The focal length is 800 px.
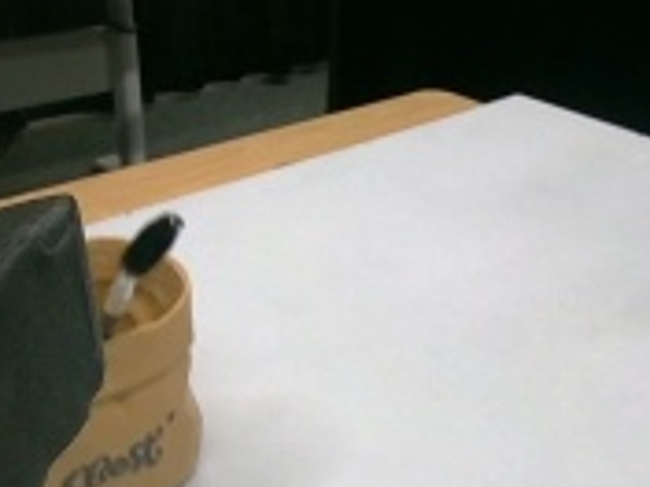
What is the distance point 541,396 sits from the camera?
0.345 meters

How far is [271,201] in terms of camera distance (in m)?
0.515

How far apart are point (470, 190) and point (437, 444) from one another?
261 millimetres

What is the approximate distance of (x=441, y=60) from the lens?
1.555m

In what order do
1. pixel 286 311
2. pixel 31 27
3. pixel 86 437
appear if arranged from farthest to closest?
pixel 31 27
pixel 286 311
pixel 86 437

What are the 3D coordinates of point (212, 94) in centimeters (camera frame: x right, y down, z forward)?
(-34.8, -47.8, 263.8)

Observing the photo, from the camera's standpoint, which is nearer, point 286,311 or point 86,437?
point 86,437

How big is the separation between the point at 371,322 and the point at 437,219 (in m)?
0.127

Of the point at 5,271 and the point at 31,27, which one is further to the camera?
the point at 31,27

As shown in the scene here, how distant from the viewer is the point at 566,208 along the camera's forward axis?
521 mm

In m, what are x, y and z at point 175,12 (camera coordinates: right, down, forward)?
(-0.423, -0.669, 2.407)

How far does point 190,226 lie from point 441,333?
0.170 m

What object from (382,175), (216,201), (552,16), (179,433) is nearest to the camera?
(179,433)

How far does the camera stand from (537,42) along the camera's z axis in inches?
52.76

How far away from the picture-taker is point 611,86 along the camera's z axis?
1.228 m

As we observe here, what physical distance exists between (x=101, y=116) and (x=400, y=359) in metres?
2.232

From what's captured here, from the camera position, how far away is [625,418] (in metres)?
0.332

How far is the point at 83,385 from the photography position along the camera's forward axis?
87 millimetres

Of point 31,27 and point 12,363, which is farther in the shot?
point 31,27

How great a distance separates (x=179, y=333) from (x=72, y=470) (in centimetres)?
5.1

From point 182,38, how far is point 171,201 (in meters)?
2.063

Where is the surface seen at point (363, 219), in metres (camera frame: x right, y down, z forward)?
(0.025, -0.015, 0.495)

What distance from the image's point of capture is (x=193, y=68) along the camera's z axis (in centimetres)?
252.5
